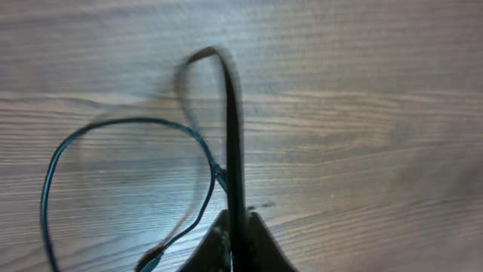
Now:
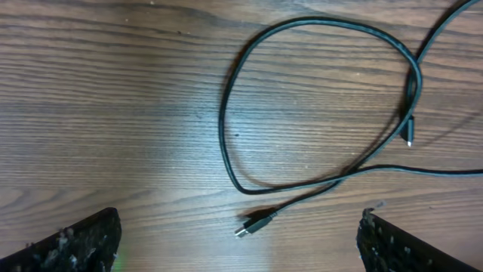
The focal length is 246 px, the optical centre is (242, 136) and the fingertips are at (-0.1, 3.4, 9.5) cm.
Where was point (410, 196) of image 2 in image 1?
[280, 224]
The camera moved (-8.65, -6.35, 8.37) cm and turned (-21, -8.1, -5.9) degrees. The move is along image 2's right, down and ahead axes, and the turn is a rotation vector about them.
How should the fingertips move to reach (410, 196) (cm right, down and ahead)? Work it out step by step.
Same point in image 1: (280, 224)
Lens distortion: small
With the camera's turn undone = (280, 224) rotated by (21, 8.1, 5.9) degrees = (309, 137)
Shift in x = 309 - 410 = -101 px
Pixels from centre = 309 - 242 = 67 px
Depth = (focal length * move right - pixels from centre * move ahead) / shift = (246 * (-8.65) - 67 * 8.37) / (-101) = (-2127.9 - 560.79) / (-101) = -2688.69 / (-101) = 26.6 cm
Right of the camera: about 18.4 cm
Down from the camera: about 6.5 cm
Offset = (right, down, depth) - fingertips = (18.4, 6.5, 26.6) - (-0.1, 3.4, 9.5) = (18.5, 3.1, 17.1) cm
Between the fingers? no
